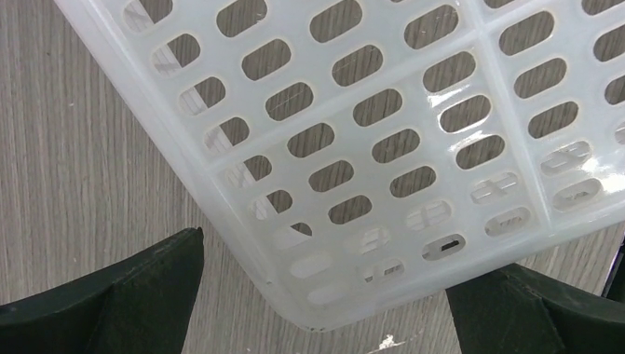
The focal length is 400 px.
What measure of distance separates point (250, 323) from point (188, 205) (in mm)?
78

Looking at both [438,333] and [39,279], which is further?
[39,279]

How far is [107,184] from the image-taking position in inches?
8.99

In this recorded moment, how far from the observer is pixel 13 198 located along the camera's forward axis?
0.24 m

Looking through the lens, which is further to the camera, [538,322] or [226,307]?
[226,307]

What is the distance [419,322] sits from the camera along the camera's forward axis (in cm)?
21.6

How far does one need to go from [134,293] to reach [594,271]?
0.691ft

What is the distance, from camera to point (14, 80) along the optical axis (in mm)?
224

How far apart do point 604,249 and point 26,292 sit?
0.33 meters

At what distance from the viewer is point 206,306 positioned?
23.6 cm

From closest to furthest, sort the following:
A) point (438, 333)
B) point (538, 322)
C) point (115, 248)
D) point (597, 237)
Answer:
1. point (538, 322)
2. point (597, 237)
3. point (438, 333)
4. point (115, 248)

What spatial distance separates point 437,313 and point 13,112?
0.26 metres

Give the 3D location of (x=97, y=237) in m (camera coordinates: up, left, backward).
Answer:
(-0.035, 0.125, -0.237)

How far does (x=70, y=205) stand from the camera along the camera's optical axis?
23.6 centimetres

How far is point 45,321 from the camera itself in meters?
0.07

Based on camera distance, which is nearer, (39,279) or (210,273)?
(210,273)

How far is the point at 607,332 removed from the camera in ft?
0.19

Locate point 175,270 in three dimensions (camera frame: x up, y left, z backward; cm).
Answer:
(-2.8, 4.1, -12.2)

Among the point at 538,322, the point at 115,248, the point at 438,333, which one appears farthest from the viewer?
the point at 115,248

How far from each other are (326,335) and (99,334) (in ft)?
0.54

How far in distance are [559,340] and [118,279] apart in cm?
9.3

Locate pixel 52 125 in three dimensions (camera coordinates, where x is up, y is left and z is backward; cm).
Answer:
(2.8, 14.3, -22.6)

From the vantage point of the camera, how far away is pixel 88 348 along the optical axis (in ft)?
0.26
